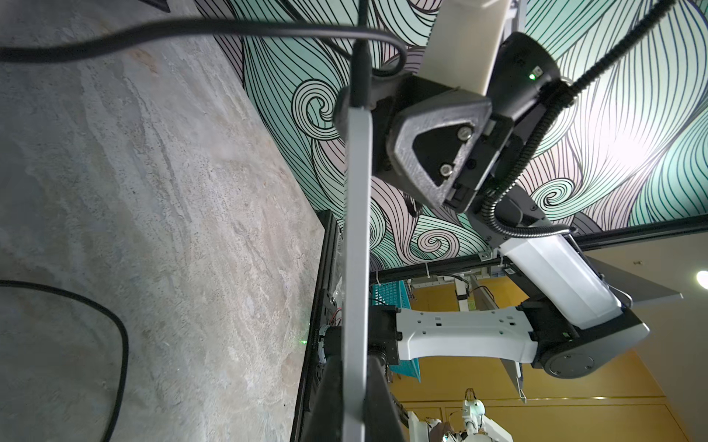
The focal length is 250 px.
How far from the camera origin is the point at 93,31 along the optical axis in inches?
8.11

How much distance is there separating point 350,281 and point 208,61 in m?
0.383

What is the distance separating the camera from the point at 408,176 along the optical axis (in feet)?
0.429

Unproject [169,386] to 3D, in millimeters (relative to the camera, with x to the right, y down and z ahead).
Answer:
(-150, 125, 206)

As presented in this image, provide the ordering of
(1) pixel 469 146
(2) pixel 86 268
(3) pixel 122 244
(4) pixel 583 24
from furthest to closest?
(4) pixel 583 24, (3) pixel 122 244, (2) pixel 86 268, (1) pixel 469 146

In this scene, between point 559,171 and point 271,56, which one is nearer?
point 271,56

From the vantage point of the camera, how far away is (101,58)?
207mm

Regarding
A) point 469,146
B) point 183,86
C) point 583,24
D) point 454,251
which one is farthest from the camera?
point 454,251

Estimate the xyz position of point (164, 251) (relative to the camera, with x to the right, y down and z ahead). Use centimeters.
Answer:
(-16.6, 2.2, 22.3)

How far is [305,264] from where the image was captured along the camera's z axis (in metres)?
0.474

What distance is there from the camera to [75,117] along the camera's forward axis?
0.183 m

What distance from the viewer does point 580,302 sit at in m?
0.313

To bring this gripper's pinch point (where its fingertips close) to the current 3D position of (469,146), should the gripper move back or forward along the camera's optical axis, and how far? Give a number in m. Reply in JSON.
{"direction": "forward", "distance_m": 0.053}

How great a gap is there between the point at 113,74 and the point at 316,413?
29.7cm

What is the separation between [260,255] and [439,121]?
0.977ft

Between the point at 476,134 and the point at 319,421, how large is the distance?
0.499 ft

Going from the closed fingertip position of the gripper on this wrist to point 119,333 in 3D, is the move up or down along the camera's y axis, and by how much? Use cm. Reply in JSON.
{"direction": "down", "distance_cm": 2.3}

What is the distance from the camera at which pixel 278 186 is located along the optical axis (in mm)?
435

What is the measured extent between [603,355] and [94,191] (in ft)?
1.879

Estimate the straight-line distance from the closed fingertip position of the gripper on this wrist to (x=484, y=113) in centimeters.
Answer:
14.2

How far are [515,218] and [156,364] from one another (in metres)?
0.345

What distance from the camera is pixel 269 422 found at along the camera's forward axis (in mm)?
311

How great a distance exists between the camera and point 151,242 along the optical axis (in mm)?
213

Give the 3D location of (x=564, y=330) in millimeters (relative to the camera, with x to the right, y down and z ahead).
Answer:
(301, 138, 345)

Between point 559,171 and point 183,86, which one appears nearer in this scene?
point 183,86

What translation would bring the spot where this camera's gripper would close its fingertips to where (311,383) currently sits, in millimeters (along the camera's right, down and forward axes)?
(-61, 189, 305)
